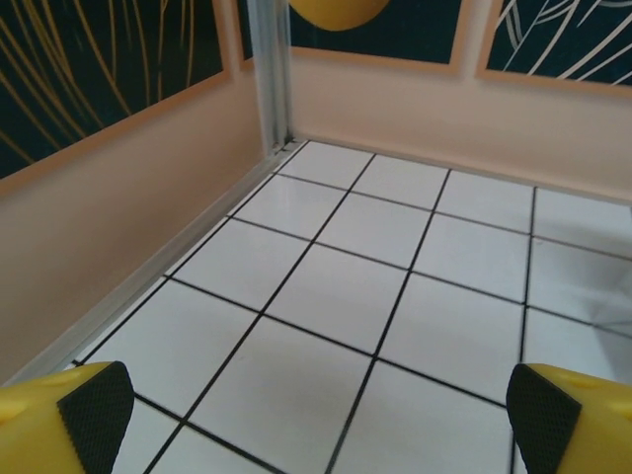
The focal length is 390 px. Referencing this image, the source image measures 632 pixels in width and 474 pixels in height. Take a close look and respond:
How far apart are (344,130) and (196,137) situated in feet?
0.73

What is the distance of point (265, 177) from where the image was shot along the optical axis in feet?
1.68

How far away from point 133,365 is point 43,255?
0.407ft

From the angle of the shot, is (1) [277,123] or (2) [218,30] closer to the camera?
(2) [218,30]

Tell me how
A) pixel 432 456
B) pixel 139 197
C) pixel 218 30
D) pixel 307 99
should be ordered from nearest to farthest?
1. pixel 432 456
2. pixel 139 197
3. pixel 218 30
4. pixel 307 99

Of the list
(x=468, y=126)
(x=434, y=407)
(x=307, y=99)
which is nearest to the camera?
(x=434, y=407)

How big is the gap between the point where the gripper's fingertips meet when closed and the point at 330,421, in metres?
0.18

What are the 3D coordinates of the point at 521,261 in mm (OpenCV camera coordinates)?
(196, 21, 367)

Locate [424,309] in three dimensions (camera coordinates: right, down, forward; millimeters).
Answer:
(92, 59, 326)

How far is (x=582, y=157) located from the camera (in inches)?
17.98

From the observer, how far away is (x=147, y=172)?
40.2 cm

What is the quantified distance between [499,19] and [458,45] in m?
0.05

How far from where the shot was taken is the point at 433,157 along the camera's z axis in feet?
1.77

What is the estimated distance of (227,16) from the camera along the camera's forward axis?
46.0 centimetres

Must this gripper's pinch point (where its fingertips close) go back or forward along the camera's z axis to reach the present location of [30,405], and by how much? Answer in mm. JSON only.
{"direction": "back", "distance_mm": 23}

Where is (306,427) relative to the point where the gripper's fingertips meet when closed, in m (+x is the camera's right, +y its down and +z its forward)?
(-0.006, 0.089, 0.160)

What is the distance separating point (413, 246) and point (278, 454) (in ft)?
0.74

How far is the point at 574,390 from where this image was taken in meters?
0.07

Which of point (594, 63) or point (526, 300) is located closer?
point (526, 300)

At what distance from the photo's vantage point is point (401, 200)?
1.462ft

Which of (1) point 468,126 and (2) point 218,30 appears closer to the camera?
(2) point 218,30

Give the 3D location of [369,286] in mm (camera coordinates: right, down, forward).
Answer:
(49, 42, 347)

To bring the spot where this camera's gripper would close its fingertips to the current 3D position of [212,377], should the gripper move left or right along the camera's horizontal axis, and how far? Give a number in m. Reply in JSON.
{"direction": "left", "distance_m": 0.075}

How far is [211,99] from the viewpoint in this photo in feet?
1.54

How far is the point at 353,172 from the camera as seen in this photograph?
0.49 meters

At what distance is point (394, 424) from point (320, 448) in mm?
51

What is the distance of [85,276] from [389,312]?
274 mm
